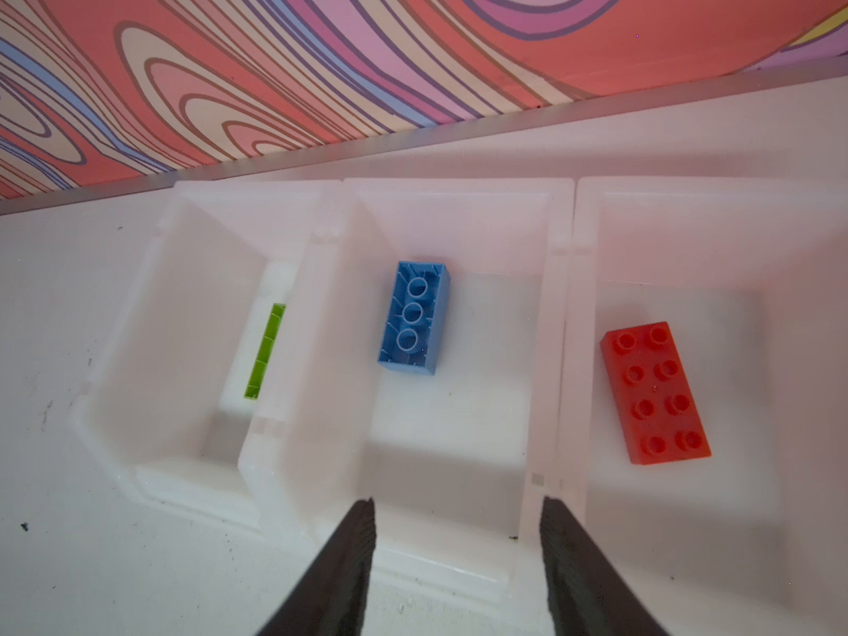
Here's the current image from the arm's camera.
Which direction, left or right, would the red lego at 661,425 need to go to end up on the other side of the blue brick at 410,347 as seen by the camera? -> Left.
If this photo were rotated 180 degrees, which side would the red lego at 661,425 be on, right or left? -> Left.
